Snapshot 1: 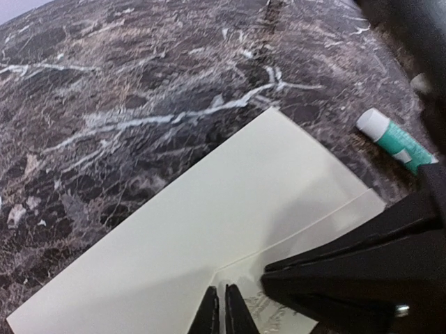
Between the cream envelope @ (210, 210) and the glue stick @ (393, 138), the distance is 149 mm.
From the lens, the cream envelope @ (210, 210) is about 124 mm away.
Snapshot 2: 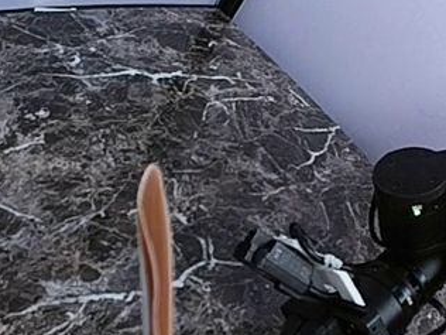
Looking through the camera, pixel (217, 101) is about 604 mm away.
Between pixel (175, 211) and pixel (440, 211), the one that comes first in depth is pixel (440, 211).
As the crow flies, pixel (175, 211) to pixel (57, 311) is 157 mm.
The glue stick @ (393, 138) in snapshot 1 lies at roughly 149 mm from the camera.
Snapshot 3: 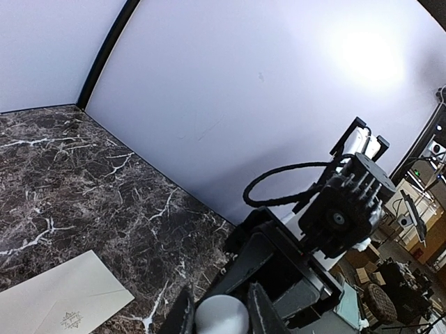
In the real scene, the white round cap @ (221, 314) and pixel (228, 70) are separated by 660 mm, point to point.
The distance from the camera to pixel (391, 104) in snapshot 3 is 556 mm.
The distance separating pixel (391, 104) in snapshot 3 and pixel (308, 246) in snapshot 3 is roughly 642 mm.
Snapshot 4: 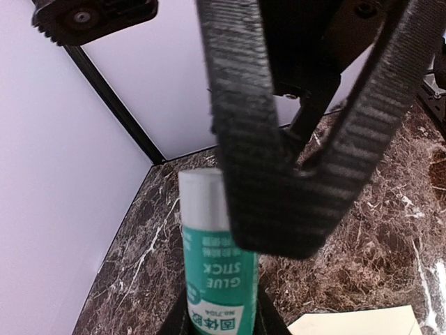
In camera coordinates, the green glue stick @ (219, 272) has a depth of 59 mm.
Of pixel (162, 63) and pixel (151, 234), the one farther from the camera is pixel (162, 63).
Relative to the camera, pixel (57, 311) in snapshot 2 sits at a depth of 312 mm.
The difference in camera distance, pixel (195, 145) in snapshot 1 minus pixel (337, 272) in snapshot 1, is 76 mm.
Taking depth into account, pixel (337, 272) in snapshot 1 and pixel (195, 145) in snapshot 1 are 106 mm apart.
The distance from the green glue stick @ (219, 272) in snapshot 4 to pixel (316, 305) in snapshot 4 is 241 mm.
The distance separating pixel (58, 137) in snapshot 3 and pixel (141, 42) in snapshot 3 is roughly 404 mm.
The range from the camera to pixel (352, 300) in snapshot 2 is 326 mm.
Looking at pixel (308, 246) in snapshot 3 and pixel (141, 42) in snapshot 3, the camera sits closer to pixel (308, 246) in snapshot 3.
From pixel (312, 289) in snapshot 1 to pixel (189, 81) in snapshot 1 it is 159 mm.
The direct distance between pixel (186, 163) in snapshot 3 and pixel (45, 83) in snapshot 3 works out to 522 mm.
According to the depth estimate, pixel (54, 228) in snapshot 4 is 431 mm from the camera.
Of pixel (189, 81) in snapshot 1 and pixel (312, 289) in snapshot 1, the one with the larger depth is pixel (189, 81) in snapshot 1.
